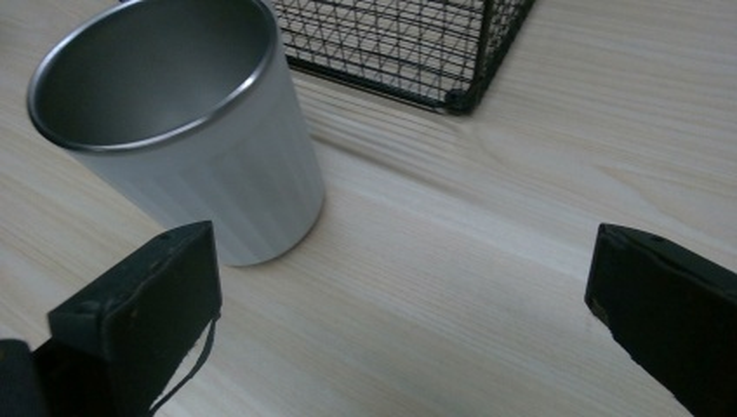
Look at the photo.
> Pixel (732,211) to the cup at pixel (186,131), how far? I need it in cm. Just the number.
24.4
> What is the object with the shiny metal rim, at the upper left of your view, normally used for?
Holding drinks
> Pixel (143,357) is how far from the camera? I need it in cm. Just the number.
6.1
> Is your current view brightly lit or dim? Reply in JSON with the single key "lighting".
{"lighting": "dim"}
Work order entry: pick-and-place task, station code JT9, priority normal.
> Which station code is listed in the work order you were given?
JT9
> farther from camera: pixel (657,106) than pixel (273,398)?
yes
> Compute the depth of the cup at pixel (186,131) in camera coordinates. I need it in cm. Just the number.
11.4
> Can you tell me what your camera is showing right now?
A pale cup with a metallic rim stands on a light wood-grain surface near a black wire mesh basket, with two dark gripper fingers at the lower left and right.
